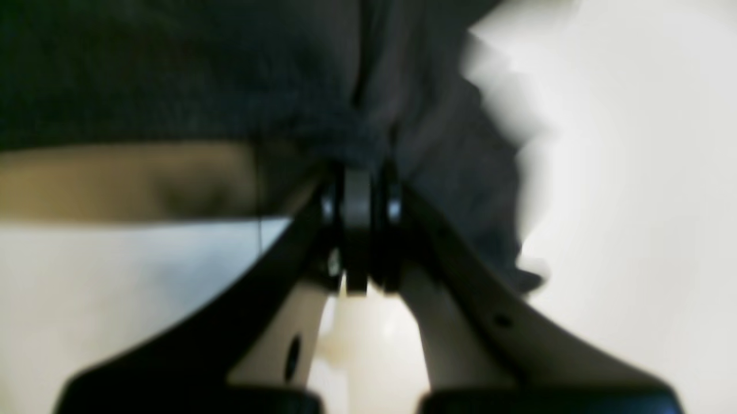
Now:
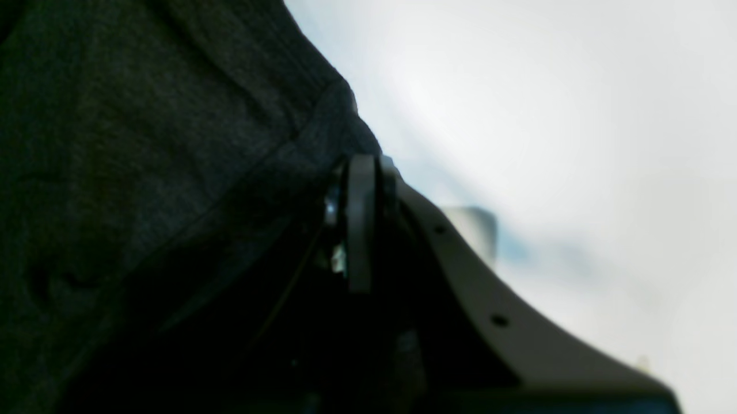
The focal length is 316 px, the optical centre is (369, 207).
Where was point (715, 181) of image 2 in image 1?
[606, 278]
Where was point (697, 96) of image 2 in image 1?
[598, 239]
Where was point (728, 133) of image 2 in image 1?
[611, 257]
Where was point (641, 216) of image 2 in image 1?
[572, 291]
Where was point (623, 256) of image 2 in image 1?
[563, 309]
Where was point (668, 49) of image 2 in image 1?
[585, 216]
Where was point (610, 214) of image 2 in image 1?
[558, 288]
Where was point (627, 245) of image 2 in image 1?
[565, 304]
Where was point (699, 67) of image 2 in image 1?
[599, 226]
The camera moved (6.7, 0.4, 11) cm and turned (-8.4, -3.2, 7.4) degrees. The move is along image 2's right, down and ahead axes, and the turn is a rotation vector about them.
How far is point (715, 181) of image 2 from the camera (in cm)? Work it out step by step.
Same point in image 1: (606, 278)
Lens distortion: too large to triangulate
Estimated depth ≈ 10.0 cm
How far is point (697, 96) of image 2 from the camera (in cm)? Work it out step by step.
Same point in image 1: (598, 239)
Lens distortion: small
With the camera's turn undone = (598, 239) rotated by (8.4, 3.2, -7.4) degrees = (626, 161)
Shift in x = 626 - 697 = -71 px
Pixels from centre = 626 - 369 = 257 px
Depth = (focal length * move right - pixels from centre * move ahead) / shift = (316 * 6.7 - 257 * 11) / (-71) = (2117.2 - 2827) / (-71) = -709.8 / (-71) = 10.0 cm
